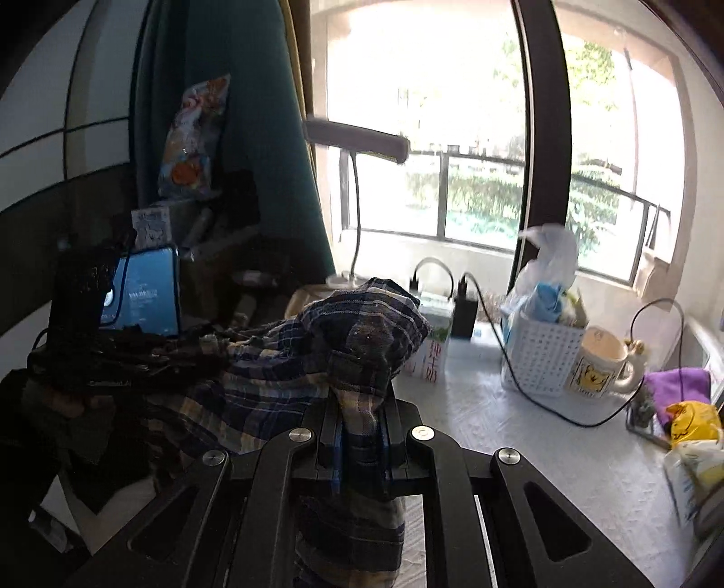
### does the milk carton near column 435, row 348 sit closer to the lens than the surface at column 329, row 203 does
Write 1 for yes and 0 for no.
1

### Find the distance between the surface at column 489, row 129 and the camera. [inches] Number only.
54.6

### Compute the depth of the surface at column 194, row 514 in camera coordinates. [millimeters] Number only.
40

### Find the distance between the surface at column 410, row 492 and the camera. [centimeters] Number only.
6.6

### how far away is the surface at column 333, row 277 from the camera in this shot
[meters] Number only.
0.500

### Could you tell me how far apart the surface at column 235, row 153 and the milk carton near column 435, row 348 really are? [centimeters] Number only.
56.8

